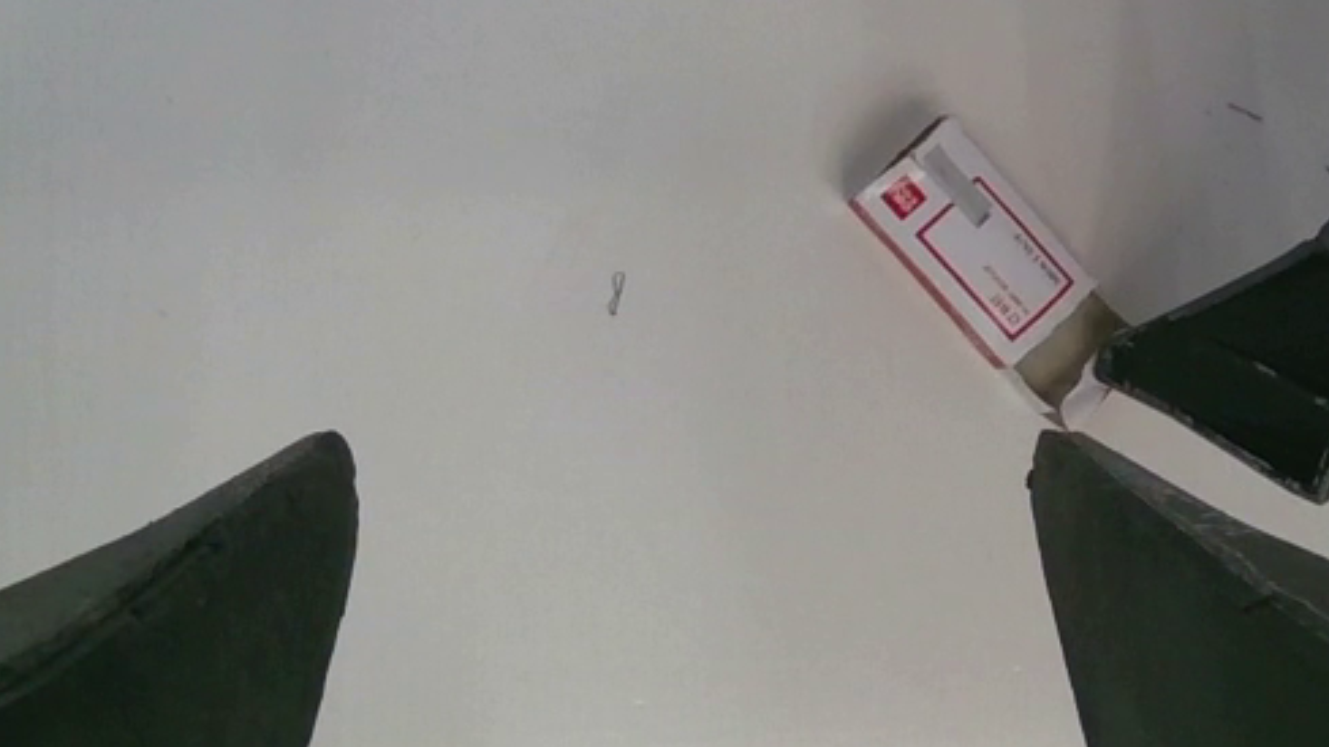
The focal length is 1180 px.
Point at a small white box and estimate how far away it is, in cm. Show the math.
Position in the image: (944, 210)
Edge pixels: (953, 319), (1050, 232)
Size in the image = √((1050 - 953)² + (319 - 232)²) = 130 px
Actual size ≈ 4.0 cm
Depth = focal length × actual size / size in the image = 1180 × 4.0 / 130 = 36.3 cm
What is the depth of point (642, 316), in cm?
33.7
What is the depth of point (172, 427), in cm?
31.3
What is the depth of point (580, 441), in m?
0.33
